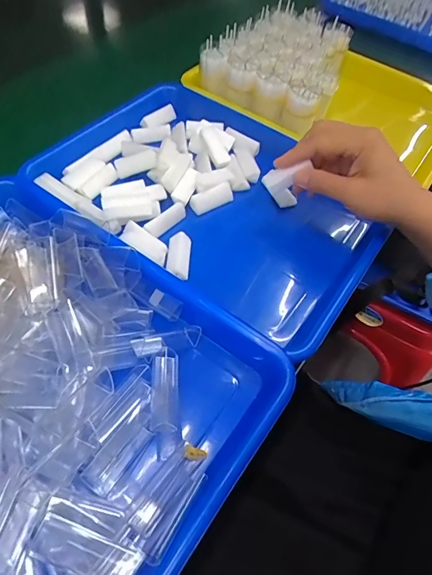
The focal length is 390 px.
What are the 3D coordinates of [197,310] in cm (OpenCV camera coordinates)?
(-1.5, 1.8, 31.7)

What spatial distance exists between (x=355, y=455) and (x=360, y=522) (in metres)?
0.06

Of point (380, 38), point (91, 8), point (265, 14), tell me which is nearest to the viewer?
point (265, 14)

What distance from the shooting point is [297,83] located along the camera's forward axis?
0.46m

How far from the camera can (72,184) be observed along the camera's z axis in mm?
401

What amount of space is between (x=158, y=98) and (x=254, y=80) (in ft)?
0.39

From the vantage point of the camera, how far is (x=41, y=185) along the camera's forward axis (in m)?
0.38

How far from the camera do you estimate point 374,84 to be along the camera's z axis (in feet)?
1.86

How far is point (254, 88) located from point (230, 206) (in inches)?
6.36

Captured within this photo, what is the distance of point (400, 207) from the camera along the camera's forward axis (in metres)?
0.33

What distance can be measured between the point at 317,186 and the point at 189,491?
0.886 ft

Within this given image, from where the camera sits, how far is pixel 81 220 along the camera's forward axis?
0.34 m

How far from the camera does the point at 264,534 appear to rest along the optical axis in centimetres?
34.8

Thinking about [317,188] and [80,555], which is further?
[317,188]

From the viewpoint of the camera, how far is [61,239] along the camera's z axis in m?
0.34

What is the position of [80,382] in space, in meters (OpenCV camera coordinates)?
(-0.092, 0.065, 0.267)

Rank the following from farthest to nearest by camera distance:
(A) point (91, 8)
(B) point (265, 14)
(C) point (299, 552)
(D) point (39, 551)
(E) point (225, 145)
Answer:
(A) point (91, 8) > (B) point (265, 14) > (E) point (225, 145) > (C) point (299, 552) > (D) point (39, 551)

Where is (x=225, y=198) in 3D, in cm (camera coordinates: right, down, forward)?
(1.0, -9.5, 41.6)

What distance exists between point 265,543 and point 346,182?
323 mm

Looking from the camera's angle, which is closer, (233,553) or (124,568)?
(124,568)

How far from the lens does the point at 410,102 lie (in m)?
0.58

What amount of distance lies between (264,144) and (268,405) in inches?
12.01

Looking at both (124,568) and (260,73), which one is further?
(260,73)
